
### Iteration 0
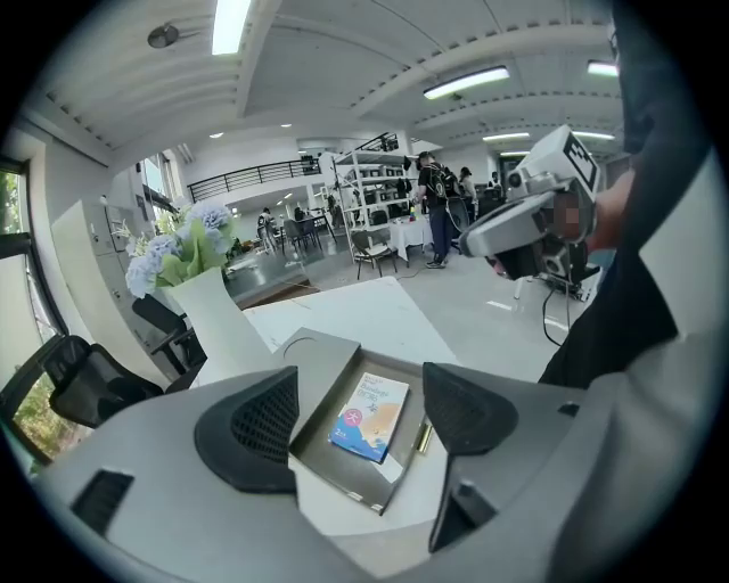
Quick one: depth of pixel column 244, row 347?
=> 240 mm
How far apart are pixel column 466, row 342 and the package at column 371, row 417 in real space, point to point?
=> 1321 mm
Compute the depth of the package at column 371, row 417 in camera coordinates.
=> 224 mm

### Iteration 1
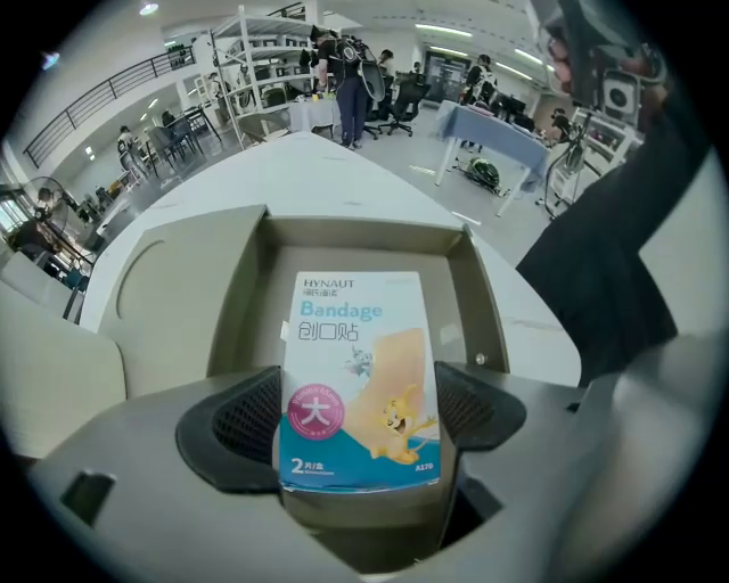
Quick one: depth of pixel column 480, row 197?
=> 1526 mm
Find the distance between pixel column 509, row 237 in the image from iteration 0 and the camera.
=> 112 mm
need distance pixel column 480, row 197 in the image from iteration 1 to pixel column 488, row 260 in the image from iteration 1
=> 1997 mm
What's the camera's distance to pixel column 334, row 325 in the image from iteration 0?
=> 510 mm
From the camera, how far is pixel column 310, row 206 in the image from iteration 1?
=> 200 mm
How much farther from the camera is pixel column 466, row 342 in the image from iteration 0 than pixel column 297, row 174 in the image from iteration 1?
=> 989 mm
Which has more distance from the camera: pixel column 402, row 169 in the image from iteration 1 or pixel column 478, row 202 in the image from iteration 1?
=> pixel column 402, row 169 in the image from iteration 1
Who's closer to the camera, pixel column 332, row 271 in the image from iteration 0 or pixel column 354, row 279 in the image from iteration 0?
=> pixel column 354, row 279 in the image from iteration 0
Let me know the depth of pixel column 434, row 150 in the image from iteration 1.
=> 2068 mm
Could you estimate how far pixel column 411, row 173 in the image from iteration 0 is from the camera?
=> 3221 mm
